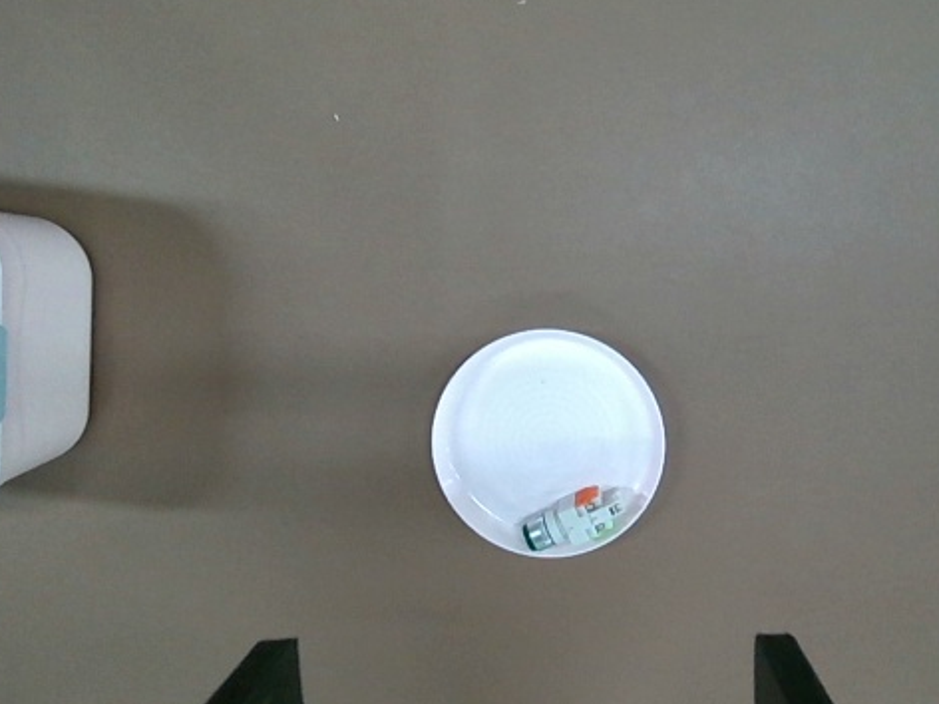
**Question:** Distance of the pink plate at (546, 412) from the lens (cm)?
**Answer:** 61.9 centimetres

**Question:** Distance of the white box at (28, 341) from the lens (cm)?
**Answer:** 53.0 centimetres

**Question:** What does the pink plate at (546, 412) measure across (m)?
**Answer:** 0.183 metres

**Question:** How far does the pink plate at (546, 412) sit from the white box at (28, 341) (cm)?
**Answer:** 37.1 centimetres

